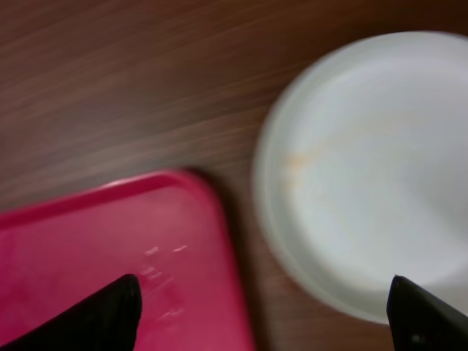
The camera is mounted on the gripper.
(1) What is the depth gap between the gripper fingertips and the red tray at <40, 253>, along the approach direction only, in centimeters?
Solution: Around 18.0 centimeters.
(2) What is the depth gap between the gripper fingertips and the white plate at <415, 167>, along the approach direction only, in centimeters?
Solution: Around 13.2 centimeters.
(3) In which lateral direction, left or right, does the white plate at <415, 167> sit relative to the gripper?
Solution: Right.
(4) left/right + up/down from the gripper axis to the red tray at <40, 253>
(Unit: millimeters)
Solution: Left: 227 millimeters / down: 133 millimeters.
